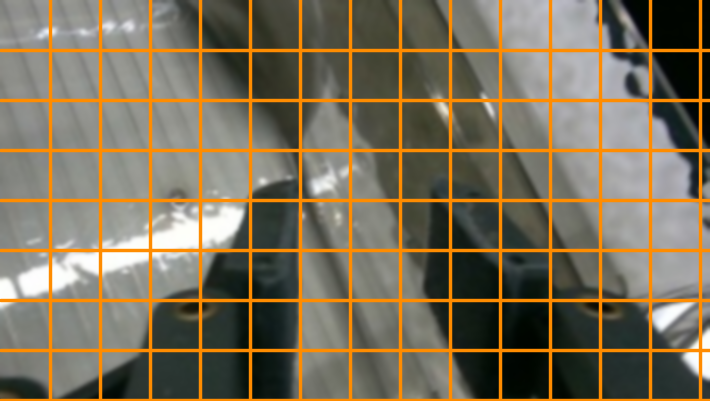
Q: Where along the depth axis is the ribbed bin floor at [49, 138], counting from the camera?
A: about 186 mm
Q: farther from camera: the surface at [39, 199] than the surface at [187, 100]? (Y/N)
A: N
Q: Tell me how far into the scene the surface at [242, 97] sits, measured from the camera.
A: about 238 mm
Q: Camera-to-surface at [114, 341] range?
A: about 174 mm
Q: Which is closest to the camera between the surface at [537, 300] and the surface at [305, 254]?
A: the surface at [537, 300]
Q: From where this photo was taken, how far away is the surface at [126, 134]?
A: about 202 mm
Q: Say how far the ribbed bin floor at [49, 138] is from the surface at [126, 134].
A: about 28 mm
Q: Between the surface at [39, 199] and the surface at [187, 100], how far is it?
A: about 73 mm
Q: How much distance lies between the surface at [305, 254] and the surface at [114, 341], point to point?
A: about 83 mm
